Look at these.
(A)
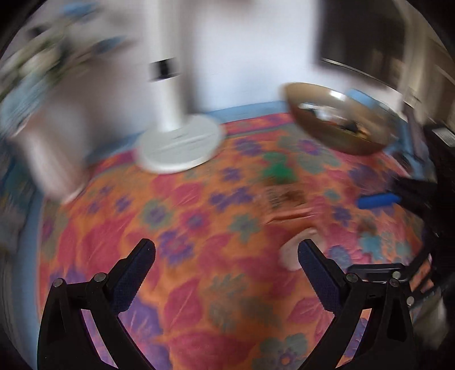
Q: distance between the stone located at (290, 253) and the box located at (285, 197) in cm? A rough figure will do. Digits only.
6
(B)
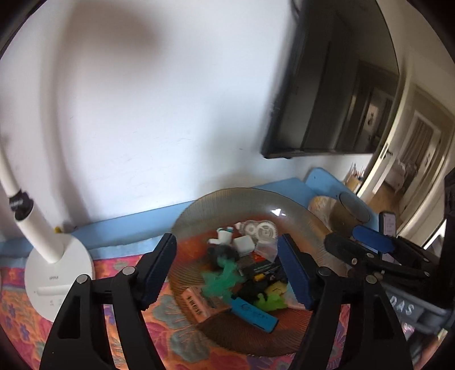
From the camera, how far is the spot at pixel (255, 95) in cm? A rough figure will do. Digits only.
28
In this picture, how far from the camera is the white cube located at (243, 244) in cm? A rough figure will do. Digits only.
27
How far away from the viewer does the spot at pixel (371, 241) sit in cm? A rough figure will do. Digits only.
14
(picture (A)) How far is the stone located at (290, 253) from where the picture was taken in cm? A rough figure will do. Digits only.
16
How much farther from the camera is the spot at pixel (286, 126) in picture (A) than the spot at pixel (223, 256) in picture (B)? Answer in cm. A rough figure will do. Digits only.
9
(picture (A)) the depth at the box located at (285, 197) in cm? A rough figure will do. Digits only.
19
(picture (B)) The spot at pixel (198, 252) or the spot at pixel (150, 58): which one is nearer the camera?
spot at pixel (150, 58)
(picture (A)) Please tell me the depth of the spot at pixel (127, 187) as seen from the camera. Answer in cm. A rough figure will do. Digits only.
23
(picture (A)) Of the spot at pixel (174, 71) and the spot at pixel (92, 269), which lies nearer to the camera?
spot at pixel (92, 269)
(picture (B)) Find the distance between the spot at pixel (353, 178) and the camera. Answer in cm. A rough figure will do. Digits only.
87
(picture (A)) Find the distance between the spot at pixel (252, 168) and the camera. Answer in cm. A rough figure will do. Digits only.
25
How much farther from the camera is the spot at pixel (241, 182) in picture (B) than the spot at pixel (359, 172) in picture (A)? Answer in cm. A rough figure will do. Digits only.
18
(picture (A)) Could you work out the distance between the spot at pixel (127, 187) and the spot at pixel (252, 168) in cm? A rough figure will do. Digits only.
19
